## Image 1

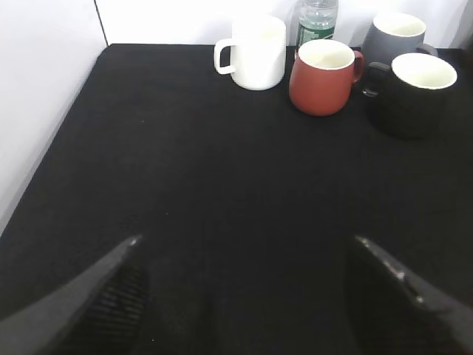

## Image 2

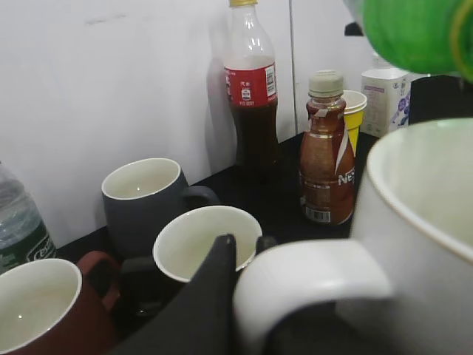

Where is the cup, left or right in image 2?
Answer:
Left.
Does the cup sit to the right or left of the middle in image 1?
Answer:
Right.
